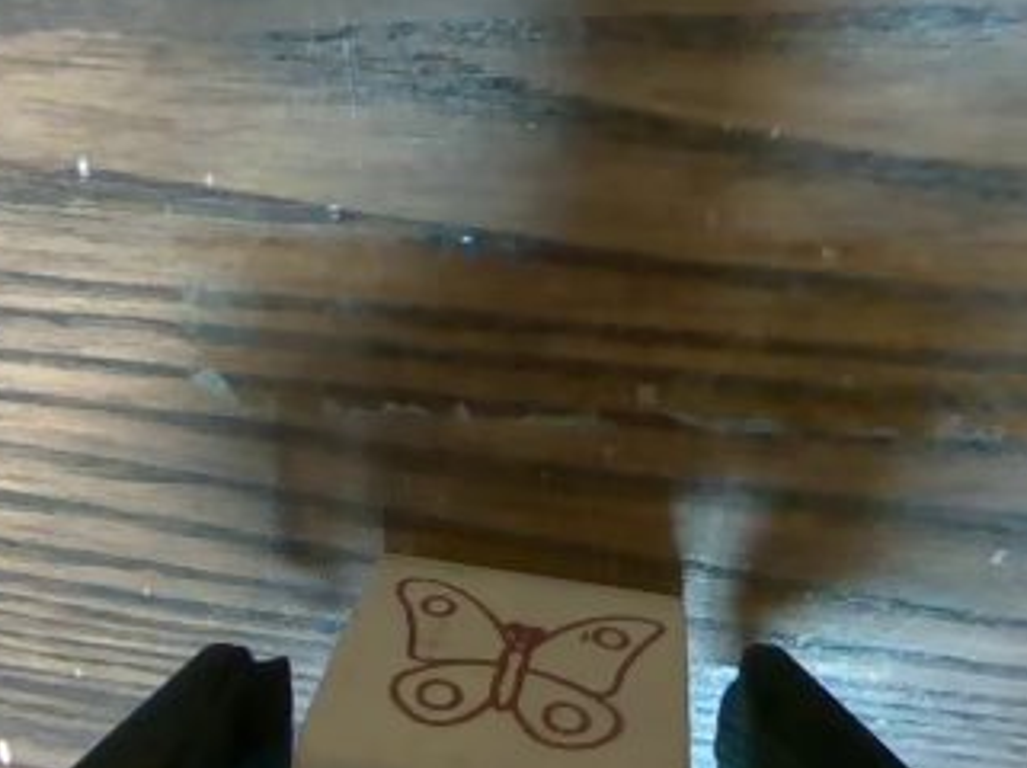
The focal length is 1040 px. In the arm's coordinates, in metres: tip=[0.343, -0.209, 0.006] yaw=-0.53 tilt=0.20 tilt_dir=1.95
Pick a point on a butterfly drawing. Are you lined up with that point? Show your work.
Butterfly drawing: pixel (497, 667)
Going straight down, the gripper lands at: (457, 706)
Gap right in the image ≈ 0.004 m
Gap up in the image ≈ 0.007 m
Image right, in the arm's axes = (cos(yaw), sin(yaw)) = (cos(-0.53), sin(-0.53)) = (0.863, -0.506)
Image up, in the arm's axes = (-sin(yaw), cos(yaw)) = (0.506, 0.863)
Move = gap right × image right + gap up × image up = 0.004 × (0.863, -0.506) + 0.007 × (0.506, 0.863) = (0.007, 0.004) m
New position = tip + move = (0.343, -0.209) + (0.007, 0.004) = (0.350, -0.205) m
Length of the move = √(0.007² + 0.004²) = 0.008 m
Lined up (within 0.02 m)? 0.008 < 0.02, so yes
